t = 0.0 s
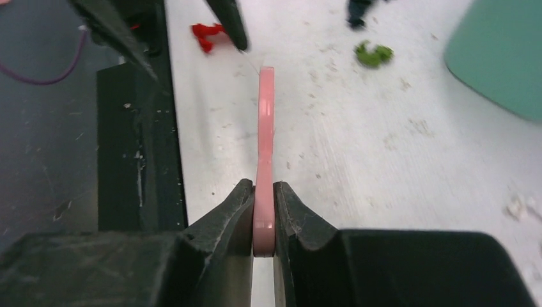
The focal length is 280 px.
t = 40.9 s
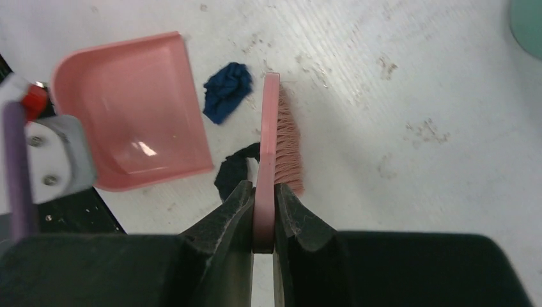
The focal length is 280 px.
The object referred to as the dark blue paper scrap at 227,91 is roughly 6.4 cm long.
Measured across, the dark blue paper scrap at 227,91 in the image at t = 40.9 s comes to 3.8 cm.
